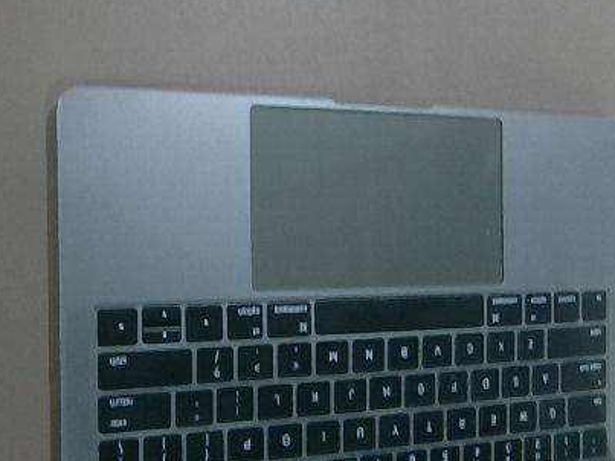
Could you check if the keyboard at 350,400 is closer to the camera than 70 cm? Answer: yep
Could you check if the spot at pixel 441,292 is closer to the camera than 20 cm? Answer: nope
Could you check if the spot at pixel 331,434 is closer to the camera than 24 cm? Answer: nope
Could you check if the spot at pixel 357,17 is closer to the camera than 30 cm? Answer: nope
